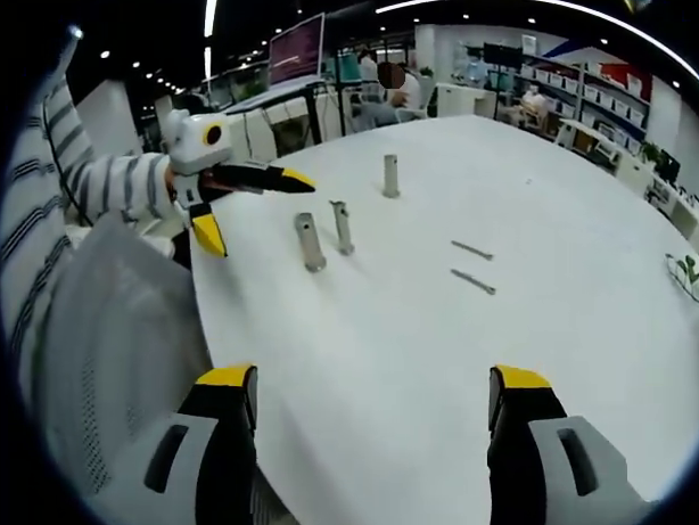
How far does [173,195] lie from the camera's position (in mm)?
244

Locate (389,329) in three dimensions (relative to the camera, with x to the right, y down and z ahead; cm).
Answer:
(3.5, 5.9, 20.3)

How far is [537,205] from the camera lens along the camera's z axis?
0.31m

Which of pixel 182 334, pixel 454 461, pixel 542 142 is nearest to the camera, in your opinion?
pixel 454 461

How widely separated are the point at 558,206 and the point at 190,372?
599mm

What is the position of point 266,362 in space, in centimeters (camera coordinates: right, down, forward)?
(-7.4, 8.8, 19.2)

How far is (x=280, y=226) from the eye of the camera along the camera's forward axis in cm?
33.7

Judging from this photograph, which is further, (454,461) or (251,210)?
(251,210)

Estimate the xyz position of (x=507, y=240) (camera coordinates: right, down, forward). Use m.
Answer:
(0.202, -0.028, 0.262)

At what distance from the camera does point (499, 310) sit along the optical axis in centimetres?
19.7

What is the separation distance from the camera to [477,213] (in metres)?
0.31

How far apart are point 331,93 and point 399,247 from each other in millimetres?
2050

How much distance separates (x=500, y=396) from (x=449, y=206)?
0.30 metres

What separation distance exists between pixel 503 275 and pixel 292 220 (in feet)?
0.94

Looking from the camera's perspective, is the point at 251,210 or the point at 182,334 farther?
the point at 251,210

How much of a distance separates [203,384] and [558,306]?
303 millimetres

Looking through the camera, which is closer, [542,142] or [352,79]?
[542,142]

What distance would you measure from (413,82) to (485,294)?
7.406ft

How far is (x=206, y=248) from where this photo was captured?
0.601 ft

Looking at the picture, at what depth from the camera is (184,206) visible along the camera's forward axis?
19.6 centimetres

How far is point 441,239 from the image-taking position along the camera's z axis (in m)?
0.28

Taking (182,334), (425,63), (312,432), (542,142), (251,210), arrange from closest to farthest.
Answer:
(312,432) < (182,334) < (251,210) < (542,142) < (425,63)

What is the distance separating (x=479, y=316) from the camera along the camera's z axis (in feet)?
0.65
